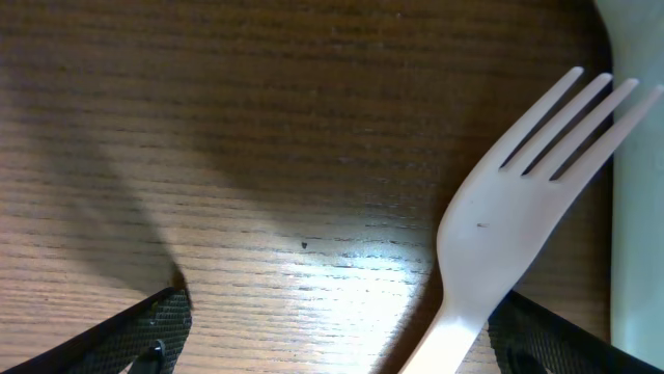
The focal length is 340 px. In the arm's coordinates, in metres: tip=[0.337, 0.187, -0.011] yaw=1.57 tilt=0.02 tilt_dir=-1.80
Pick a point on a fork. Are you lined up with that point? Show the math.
Fork: pixel (510, 203)
Going straight down, the gripper lands at: (330, 305)
Offset right in the image ≈ 0.042 m
Offset up in the image ≈ 0.035 m
Image right, in the arm's axes = (cos(yaw), sin(yaw)) = (cos(1.57), sin(1.57)) = (0.001, 1.000)
Image up, in the arm's axes = (-sin(yaw), cos(yaw)) = (-1.000, 0.001)
Move = offset right × image right + offset up × image up = 0.042 × (0.001, 1.000) + 0.035 × (-1.000, 0.001) = (-0.035, 0.042) m
Target = tip + move = (0.337, 0.187) + (-0.035, 0.042) = (0.302, 0.229) m
Distance to move = √((-0.035)² + 0.042²) = 0.055 m
Lined up (within 0.02 m)? 0.055 ≥ 0.02, so no
